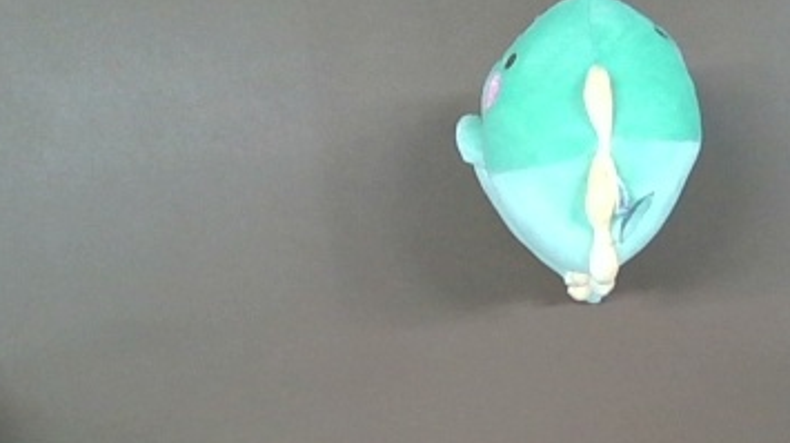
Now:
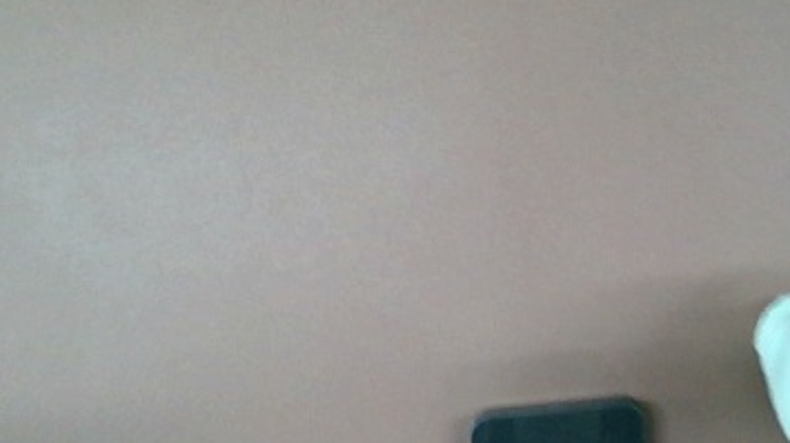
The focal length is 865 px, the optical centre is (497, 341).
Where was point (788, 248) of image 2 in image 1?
hidden
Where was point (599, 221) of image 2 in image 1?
[375, 60]
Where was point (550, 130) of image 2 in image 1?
out of view
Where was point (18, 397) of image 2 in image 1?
[0, 183]
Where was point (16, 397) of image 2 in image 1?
out of view
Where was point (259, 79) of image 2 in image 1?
out of view
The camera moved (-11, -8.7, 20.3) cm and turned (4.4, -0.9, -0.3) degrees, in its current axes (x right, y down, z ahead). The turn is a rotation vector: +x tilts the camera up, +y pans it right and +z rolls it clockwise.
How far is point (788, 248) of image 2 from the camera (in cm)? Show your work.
In image 1: hidden, so can't triangulate
Depth by eye ≈ 35.3 cm
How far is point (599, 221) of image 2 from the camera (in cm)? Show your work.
In image 1: (375, 60)
Lens distortion: small
Corrected for the turn = (375, 60) rotated by (-4.4, 0.9, 0.3) degrees = (393, 132)
Disparity in x = 393 − 599 = -206 px
Pixels from centre = 393 − 497 = -104 px
Depth = (focal length × move right − pixels from centre × move ahead) / disparity = (865 × (-11) − (-104) × 20.3) / (-206) = (-9515 − (-2111.2)) / (-206) = -7403.8 / (-206) = 35.9 cm
